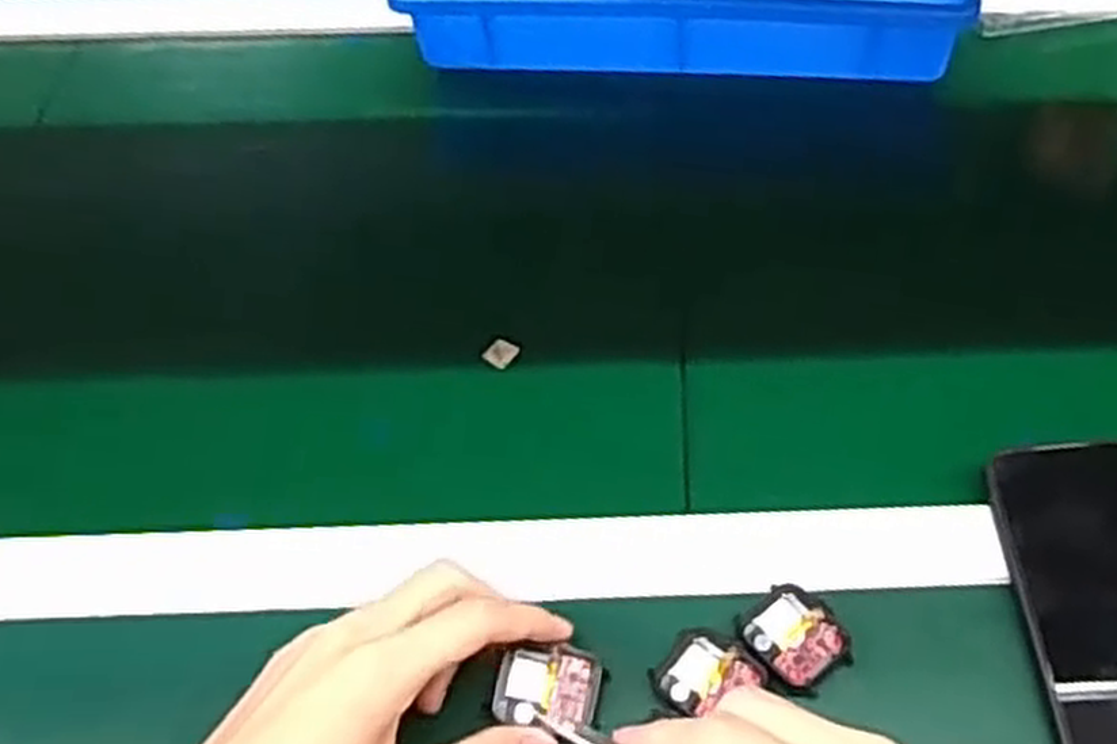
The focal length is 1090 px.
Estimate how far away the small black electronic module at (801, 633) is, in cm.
47.8
